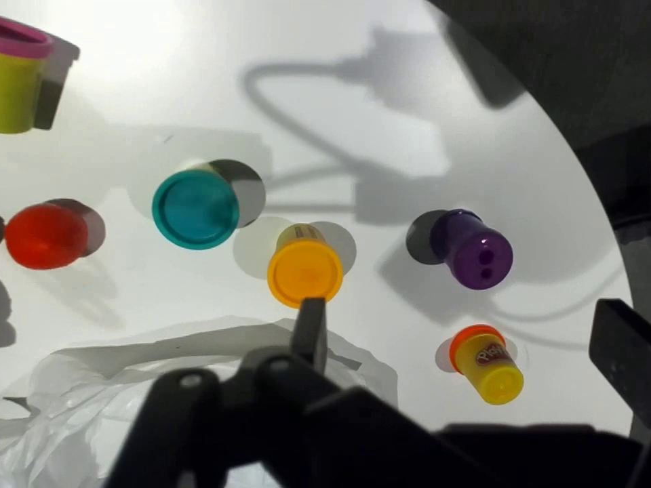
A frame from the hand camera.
What's the range from the camera to the spot at x=308, y=263? Answer: 337 mm
What's the camera depth reading for the purple pot? Don't guess: give "N/A" if it isn't shown. Answer: 347 mm
Judge whether the spot at x=404, y=191 lies more than 200 mm away from the camera. Write 1 for yes and 0 for no. Answer: 1
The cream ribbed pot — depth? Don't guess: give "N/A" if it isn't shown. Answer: N/A
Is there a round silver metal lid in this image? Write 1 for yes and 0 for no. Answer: 0
Give the 3D distance separating the spot at x=117, y=376 and the yellow tub near x=489, y=369. Don't guess: give "N/A" if it isn't shown. Answer: 277 mm
